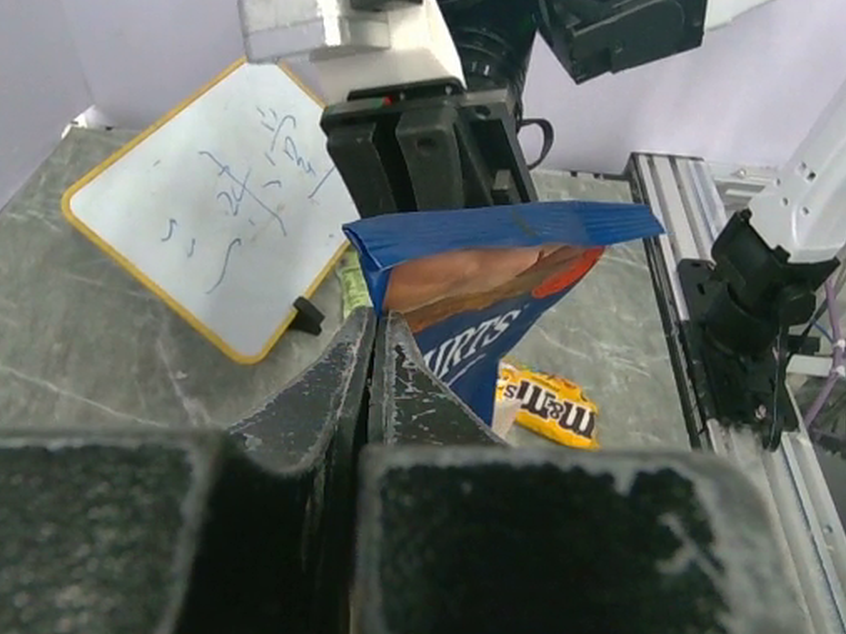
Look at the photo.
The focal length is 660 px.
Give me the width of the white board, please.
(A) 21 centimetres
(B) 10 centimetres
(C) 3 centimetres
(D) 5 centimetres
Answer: (A)
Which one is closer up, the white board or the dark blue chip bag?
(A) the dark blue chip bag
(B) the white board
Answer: (A)
